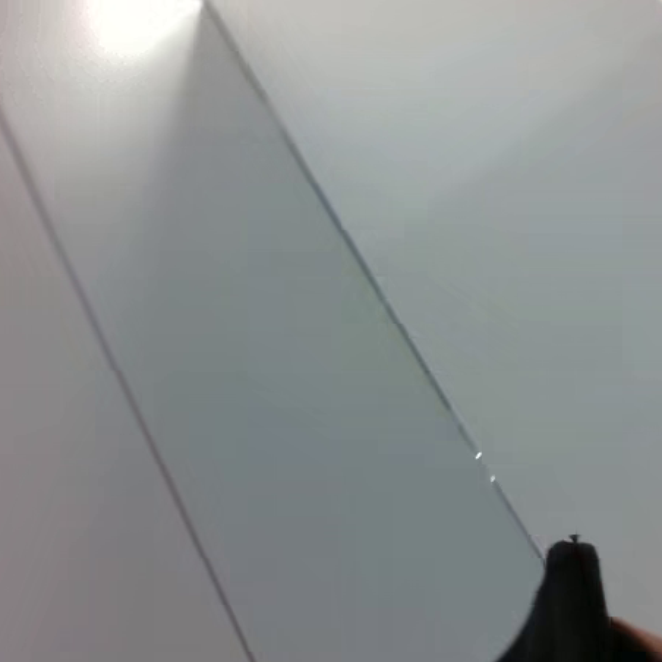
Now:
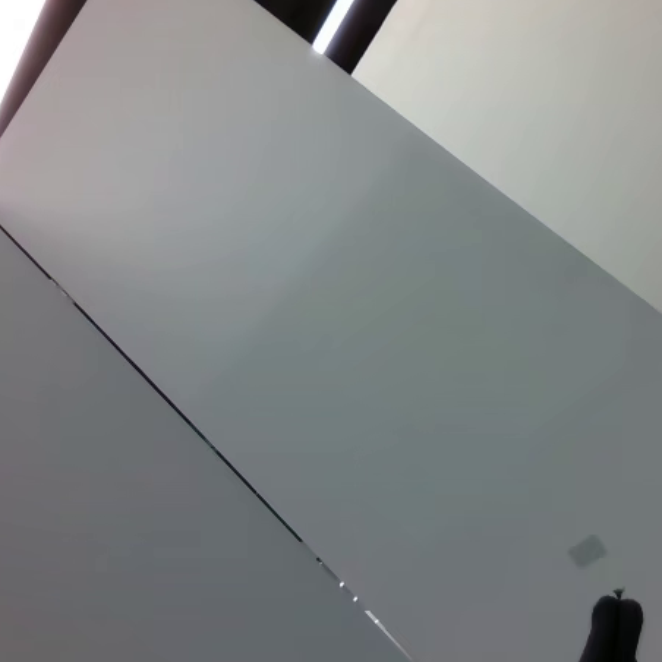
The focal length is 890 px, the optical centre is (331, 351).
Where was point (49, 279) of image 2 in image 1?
[263, 103]
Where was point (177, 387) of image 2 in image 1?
[363, 233]
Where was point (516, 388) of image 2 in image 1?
out of view
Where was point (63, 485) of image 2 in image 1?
[254, 297]
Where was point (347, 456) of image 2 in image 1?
[514, 335]
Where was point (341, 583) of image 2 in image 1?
[478, 454]
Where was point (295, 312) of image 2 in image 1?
[496, 185]
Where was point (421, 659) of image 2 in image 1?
[537, 535]
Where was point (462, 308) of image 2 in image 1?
out of view
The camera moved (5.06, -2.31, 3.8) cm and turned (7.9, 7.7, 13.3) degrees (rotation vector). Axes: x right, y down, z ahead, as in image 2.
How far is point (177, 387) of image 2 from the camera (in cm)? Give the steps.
Match in image 1: (363, 233)
Lens distortion: small
Corrected for the turn = (363, 233) rotated by (-7.9, -7.7, -13.3) degrees = (230, 365)
Parallax in x = 230 − 177 = 53 px
Pixels from centre = 230 − 331 = -101 px
Depth = (focal length × move right − pixels from centre × move ahead) ÷ parallax = (890 × 5.06 − (-101) × 3.8) ÷ 53 = (4503.4 − (-383.8)) ÷ 53 = 4887.2 ÷ 53 = 92.2 cm
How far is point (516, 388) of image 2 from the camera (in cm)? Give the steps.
Match in image 1: out of view, so can't triangulate
Depth ≈ 77.6 cm
